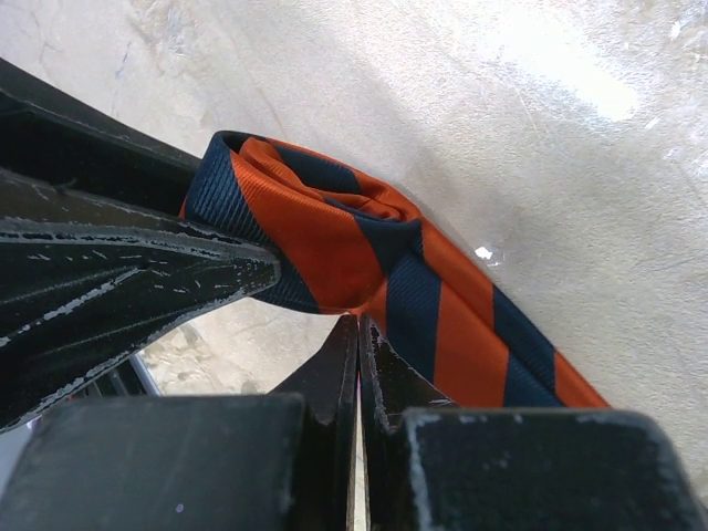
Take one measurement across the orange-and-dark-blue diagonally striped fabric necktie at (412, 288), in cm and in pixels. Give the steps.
Actual size ≈ 12.4 cm
Opposite edges: (196, 176), (579, 375)
Apparent size = √((579 - 196)² + (375 - 176)²) = 432 px
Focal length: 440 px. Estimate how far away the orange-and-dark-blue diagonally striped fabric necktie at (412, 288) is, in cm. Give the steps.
Distance from the camera = focal length · actual size / apparent size = 440 · 12.4 / 432 = 12.6 cm
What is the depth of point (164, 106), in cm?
23.9
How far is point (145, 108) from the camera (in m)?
0.250
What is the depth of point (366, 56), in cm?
16.4
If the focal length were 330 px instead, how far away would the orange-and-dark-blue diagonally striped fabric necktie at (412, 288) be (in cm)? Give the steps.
Distance from the camera = focal length · actual size / apparent size = 330 · 12.4 / 432 = 9.5 cm
